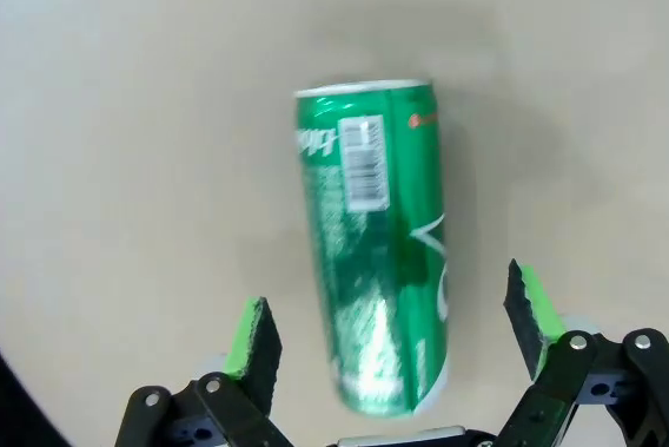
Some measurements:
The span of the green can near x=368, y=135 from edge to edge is 47 mm.
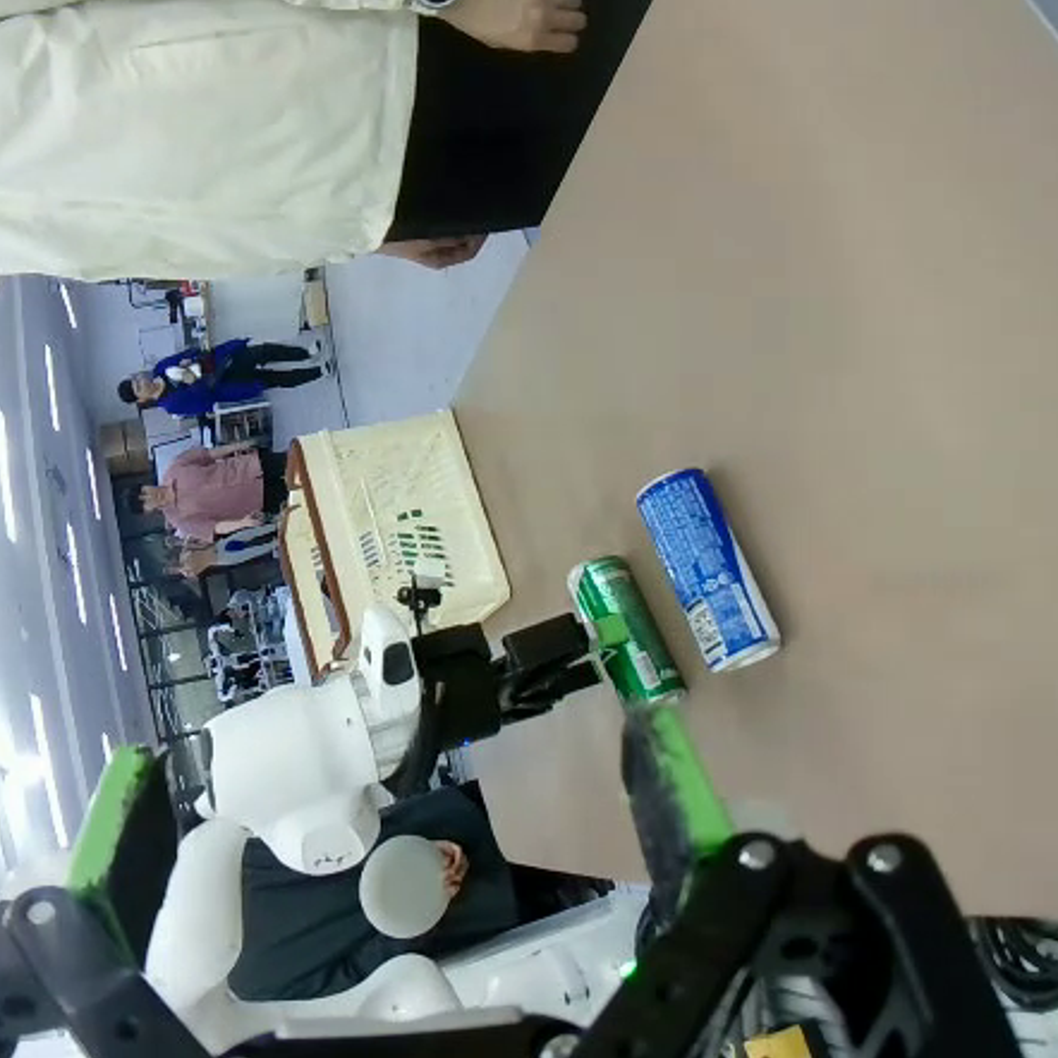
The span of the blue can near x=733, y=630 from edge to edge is 50 mm.
